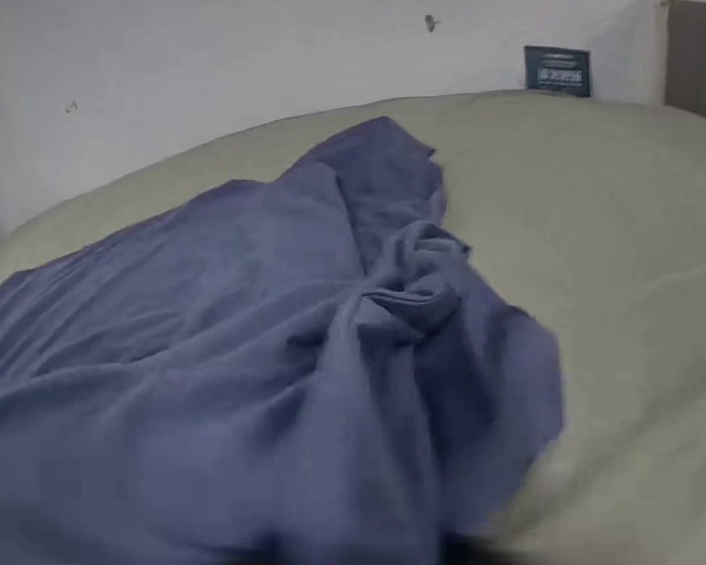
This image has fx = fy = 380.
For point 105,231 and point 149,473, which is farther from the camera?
The more distant is point 105,231.
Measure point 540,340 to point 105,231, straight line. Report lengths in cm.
Close to 52.5 centimeters.
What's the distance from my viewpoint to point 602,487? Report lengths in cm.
That's 9.7 centimeters.
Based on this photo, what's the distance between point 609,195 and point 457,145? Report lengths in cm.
About 18.9 centimeters.
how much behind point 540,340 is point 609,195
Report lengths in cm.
Just about 7.2 centimeters.
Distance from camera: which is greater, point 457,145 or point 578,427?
point 457,145
